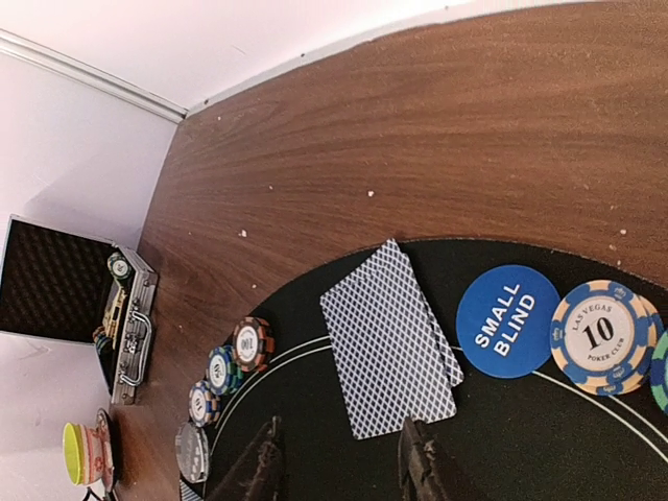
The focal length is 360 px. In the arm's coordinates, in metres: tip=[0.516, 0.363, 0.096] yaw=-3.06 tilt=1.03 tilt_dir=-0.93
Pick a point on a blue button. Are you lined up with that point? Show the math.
Blue button: at (506, 308)
Going straight down, the gripper lands at: (452, 415)
Offset right in the image: about 0.031 m
Offset up in the image: about 0.044 m
Image right, in the arm's axes = (cos(yaw), sin(yaw)) = (cos(-3.06), sin(-3.06)) = (-0.997, -0.082)
Image up, in the arm's axes = (-sin(yaw), cos(yaw)) = (0.082, -0.997)
Move = offset right * image right + offset up * image up = 0.031 * (-0.997, -0.082) + 0.044 * (0.082, -0.997) = (-0.027, -0.046) m
New position = tip + move = (0.516, 0.363) + (-0.027, -0.046) = (0.489, 0.317) m
Length of the move = sqrt((-0.027)^2 + (-0.046)^2) = 0.053 m
Lined up (within 0.02 m)? 0.053 >= 0.02, so no
